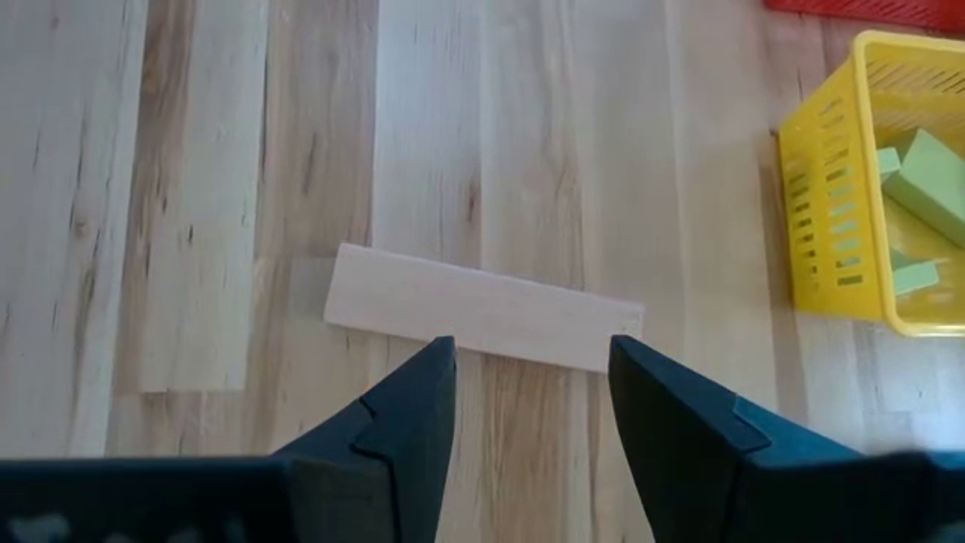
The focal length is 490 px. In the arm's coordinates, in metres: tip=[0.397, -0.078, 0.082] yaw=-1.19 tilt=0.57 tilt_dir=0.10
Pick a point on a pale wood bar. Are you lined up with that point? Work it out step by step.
Pale wood bar: pixel (483, 319)
Spot straight below the gripper: (476, 360)
Gap right in the picture ≈ 0.000 m
Gap up in the picture ≈ 0.016 m
Picture right, in the arm's axes = (cos(yaw), sin(yaw)) = (cos(-1.19), sin(-1.19)) = (0.372, -0.928)
Picture up, in the arm's axes = (-sin(yaw), cos(yaw)) = (0.928, 0.372)
Move = gap right × picture right + gap up × picture up = 0.000 × (0.372, -0.928) + 0.016 × (0.928, 0.372) = (0.015, 0.006) m
Target = tip + move = (0.397, -0.078) + (0.015, 0.006) = (0.412, -0.072) m
Length of the move = √(0.015² + 0.006²) = 0.016 m
Lined up (within 0.02 m)? 0.016 < 0.02, so yes
